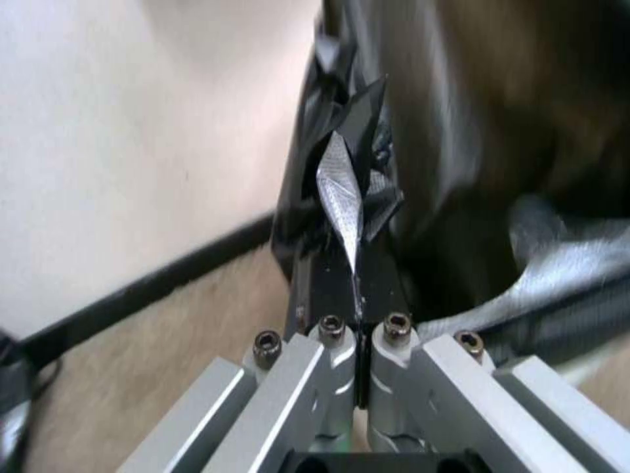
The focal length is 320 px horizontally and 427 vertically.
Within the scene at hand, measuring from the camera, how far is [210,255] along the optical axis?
60.8cm

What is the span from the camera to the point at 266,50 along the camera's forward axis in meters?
0.442

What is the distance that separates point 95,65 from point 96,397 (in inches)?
15.82

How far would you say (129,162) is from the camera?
45.8 cm

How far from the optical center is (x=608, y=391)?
0.388 metres

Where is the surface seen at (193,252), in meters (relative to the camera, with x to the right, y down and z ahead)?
(-0.224, 0.018, 0.594)

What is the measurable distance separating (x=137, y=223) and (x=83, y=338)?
23.2cm

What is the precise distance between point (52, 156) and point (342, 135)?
0.452 m

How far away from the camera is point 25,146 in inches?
15.77

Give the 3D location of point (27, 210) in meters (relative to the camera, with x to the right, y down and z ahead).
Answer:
(-0.401, -0.031, 0.443)

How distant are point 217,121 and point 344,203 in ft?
1.261

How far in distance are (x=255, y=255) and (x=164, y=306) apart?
0.186m

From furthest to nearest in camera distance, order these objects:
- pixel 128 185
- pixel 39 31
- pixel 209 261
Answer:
pixel 209 261, pixel 128 185, pixel 39 31

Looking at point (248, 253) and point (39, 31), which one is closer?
point (39, 31)

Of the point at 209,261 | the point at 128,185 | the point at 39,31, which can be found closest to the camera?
the point at 39,31

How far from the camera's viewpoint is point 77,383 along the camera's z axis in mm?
555

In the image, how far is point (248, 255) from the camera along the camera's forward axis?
0.630 meters

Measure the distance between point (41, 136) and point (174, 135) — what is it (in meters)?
0.156

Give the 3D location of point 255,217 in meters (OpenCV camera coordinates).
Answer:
(-0.110, -0.030, 0.599)

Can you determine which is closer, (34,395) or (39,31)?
(39,31)

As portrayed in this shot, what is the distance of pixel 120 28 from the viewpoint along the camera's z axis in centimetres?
37.0

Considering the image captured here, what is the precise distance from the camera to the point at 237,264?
0.625 metres
